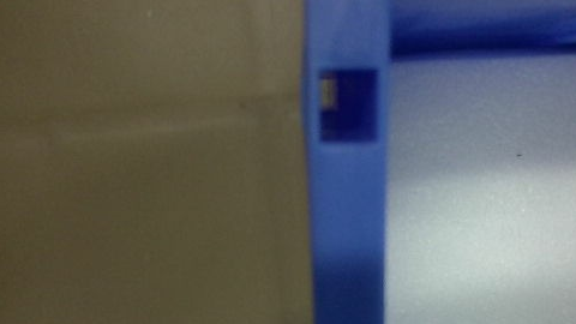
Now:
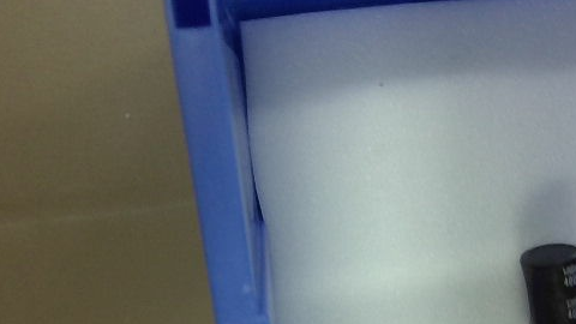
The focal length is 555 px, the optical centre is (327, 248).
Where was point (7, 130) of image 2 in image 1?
[14, 36]
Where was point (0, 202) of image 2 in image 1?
[5, 121]
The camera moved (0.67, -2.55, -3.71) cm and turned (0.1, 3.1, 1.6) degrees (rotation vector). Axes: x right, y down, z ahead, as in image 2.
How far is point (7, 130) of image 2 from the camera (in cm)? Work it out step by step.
Match in image 1: (14, 36)
Lens distortion: small
Corrected for the turn = (14, 36) rotated by (-0.1, -3.1, -1.6) degrees = (-33, 40)
Parallax in y = 40 − 130 = -90 px
Pixels from centre = 40 − 248 = -208 px
Depth = (focal length × move down − pixels from centre × move ahead) / parallax = (555 × (-2.55) − (-208) × (-3.71)) / (-90) = (-1415.25 − 771.68) / (-90) = -2186.93 / (-90) = 24.3 cm
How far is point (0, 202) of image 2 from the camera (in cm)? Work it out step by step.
Match in image 1: (5, 121)
Lens distortion: small
Corrected for the turn = (5, 121) rotated by (-0.1, -3.1, -1.6) degrees = (-40, 127)
Parallax in y = 127 − 202 = -75 px
Pixels from centre = 127 − 248 = -121 px
Depth = (focal length × move down − pixels from centre × move ahead) / parallax = (555 × (-2.55) − (-121) × (-3.71)) / (-75) = (-1415.25 − 448.91) / (-75) = -1864.16 / (-75) = 24.9 cm
